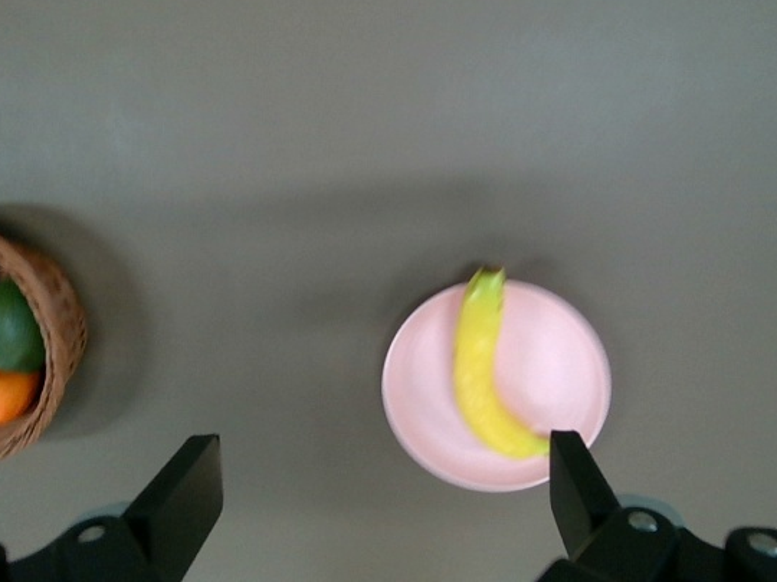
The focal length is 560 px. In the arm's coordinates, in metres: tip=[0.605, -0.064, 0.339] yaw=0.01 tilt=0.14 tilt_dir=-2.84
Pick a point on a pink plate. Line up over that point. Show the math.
Pink plate: at (563, 355)
Spot straight below the gripper: (459, 245)
Gap right in the image ≈ 0.093 m
Gap up in the image ≈ -0.099 m
Image right, in the arm's axes = (cos(yaw), sin(yaw)) = (cos(0.01), sin(0.01)) = (1.000, 0.010)
Image up, in the arm's axes = (-sin(yaw), cos(yaw)) = (-0.010, 1.000)
Move = gap right × image right + gap up × image up = 0.093 × (1.000, 0.010) + (-0.099) × (-0.010, 1.000) = (0.094, -0.098) m
New position = tip + move = (0.605, -0.064) + (0.094, -0.098) = (0.699, -0.162) m
Length of the move = √(0.094² + (-0.098)²) = 0.136 m
Lined up to begin with (within 0.02 m)? 0.136 ≥ 0.02, so no
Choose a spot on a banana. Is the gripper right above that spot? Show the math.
Banana: at (481, 367)
Spot straight below the gripper: (459, 245)
Gap right in the image ≈ 0.020 m
Gap up in the image ≈ -0.102 m
Image right, in the arm's axes = (cos(yaw), sin(yaw)) = (cos(0.01), sin(0.01)) = (1.000, 0.010)
Image up, in the arm's axes = (-sin(yaw), cos(yaw)) = (-0.010, 1.000)
Move = gap right × image right + gap up × image up = 0.020 × (1.000, 0.010) + (-0.102) × (-0.010, 1.000) = (0.021, -0.102) m
New position = tip + move = (0.605, -0.064) + (0.021, -0.102) = (0.626, -0.166) m
Length of the move = √(0.021² + (-0.102)²) = 0.104 m
Lined up (within 0.02 m)? 0.104 ≥ 0.02, so no
